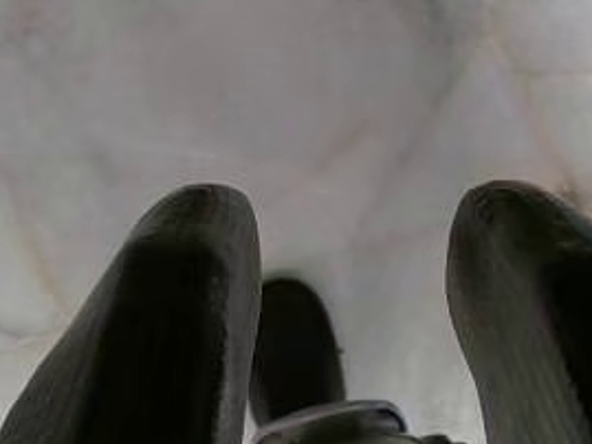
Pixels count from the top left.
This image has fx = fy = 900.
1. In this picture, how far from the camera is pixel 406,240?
68.3 centimetres
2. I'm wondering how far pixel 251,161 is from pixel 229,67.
7.5 centimetres
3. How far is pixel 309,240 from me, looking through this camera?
68.2 centimetres
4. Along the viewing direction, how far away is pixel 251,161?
68.0 centimetres
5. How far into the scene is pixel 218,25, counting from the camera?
67.7 centimetres
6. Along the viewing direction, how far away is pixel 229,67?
67.8 centimetres
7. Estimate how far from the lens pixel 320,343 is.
67.3 centimetres
